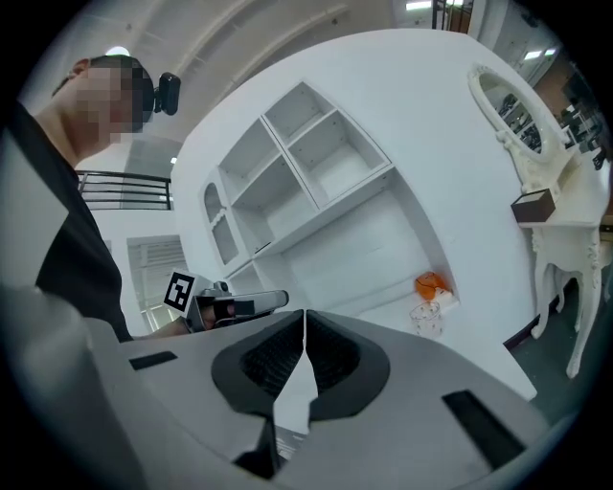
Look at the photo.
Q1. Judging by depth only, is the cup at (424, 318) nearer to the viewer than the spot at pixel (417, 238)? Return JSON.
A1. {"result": true}

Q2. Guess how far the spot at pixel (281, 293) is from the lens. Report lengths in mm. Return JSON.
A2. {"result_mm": 206}

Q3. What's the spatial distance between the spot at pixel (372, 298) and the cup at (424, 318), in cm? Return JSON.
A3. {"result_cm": 29.6}

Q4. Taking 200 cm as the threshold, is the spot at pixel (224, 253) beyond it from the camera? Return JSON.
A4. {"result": false}

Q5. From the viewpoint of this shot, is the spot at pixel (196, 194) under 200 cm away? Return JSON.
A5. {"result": true}

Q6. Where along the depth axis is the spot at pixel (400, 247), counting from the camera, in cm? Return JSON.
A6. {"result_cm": 60.6}

